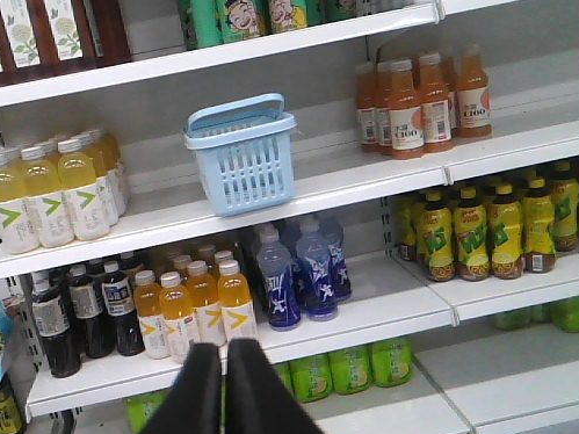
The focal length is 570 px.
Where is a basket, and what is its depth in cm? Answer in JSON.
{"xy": [238, 140], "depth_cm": 98.5}
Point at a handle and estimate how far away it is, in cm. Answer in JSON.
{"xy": [246, 103], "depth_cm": 99.1}
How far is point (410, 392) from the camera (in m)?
1.360
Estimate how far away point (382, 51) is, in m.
1.370
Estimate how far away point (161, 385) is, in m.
1.165
